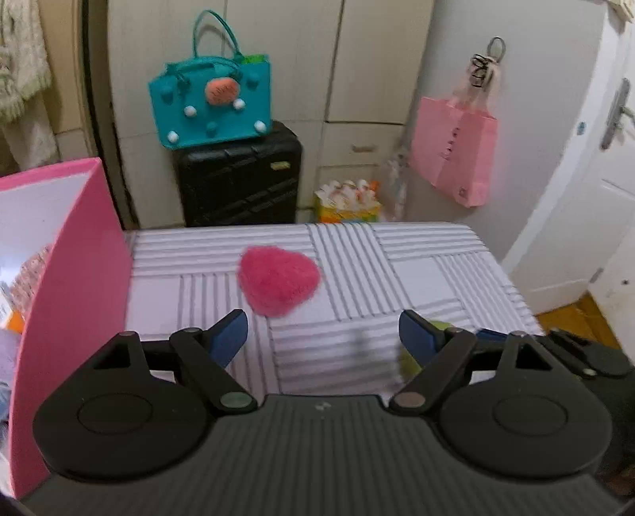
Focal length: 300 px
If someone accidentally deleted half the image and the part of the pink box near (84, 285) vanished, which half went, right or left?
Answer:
left
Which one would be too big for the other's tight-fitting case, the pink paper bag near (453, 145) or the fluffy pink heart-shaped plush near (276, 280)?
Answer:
the pink paper bag
